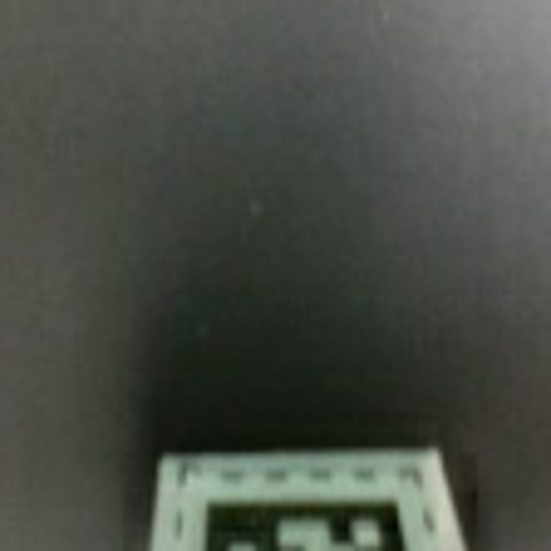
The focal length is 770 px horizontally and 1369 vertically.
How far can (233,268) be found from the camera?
0.083 m

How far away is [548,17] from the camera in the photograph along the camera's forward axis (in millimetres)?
77

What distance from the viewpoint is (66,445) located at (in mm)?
88

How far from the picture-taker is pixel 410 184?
8.1 cm

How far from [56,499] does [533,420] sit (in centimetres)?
5.4

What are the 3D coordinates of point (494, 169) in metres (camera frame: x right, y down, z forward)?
(0.022, -0.006, 0.080)

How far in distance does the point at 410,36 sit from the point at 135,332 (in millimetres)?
34

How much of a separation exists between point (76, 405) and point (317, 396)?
2.7 centimetres

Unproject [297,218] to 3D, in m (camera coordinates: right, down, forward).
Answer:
(0.002, -0.003, 0.082)

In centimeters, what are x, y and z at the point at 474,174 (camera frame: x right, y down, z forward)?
(2.0, -0.6, 8.1)

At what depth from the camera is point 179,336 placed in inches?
3.35

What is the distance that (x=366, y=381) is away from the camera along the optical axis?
85 millimetres

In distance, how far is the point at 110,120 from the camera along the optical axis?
8.1 cm

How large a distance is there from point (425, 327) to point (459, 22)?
0.018 metres

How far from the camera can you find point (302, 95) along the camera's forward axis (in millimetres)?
80

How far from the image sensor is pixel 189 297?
84 mm
